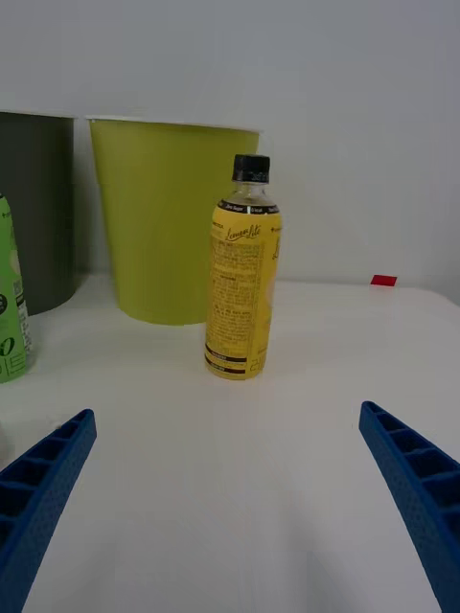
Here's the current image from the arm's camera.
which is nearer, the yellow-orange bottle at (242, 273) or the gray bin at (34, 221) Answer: The yellow-orange bottle, by the look of it.
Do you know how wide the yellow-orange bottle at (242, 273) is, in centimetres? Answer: Around 5.9 centimetres, I'd say.
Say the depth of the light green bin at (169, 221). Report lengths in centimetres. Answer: 40.4 centimetres.
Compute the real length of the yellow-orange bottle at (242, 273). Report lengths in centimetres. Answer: It comes to about 20.4 centimetres.
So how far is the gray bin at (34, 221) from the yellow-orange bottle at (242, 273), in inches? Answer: I'd say 10.1 inches.
